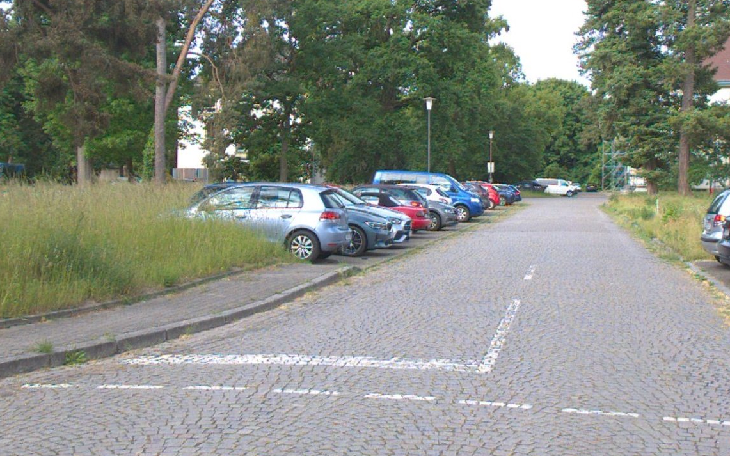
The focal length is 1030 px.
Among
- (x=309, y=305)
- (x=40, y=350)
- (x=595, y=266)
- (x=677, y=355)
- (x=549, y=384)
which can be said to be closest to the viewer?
(x=549, y=384)

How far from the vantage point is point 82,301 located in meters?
11.7

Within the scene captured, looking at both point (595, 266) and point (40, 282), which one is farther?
point (595, 266)

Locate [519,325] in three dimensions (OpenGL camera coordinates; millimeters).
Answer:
(1700, -1020, -11460)

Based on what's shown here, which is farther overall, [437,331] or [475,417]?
[437,331]

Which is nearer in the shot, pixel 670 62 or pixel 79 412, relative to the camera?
pixel 79 412

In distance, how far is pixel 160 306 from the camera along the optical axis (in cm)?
1258

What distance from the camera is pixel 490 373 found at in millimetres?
8647

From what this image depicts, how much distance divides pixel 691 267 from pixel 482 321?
1027cm

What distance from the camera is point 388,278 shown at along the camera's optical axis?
679 inches

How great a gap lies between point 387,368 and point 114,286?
4.84 m

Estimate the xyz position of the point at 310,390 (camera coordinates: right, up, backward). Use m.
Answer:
(-0.41, -1.16, -7.85)

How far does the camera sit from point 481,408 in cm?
724

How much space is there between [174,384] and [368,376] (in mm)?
1543

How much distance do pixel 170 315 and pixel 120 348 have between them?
1955mm

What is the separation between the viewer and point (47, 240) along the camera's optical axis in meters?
12.2

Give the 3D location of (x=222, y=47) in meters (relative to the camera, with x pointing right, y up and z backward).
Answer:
(-9.90, 12.02, -71.33)

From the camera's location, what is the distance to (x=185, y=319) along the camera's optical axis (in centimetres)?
1160

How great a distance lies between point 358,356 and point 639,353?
2.67 meters

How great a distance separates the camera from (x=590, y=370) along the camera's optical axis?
886 cm

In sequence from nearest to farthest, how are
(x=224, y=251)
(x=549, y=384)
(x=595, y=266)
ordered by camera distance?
(x=549, y=384) → (x=224, y=251) → (x=595, y=266)

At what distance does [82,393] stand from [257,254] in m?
9.38

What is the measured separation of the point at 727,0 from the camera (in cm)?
7591
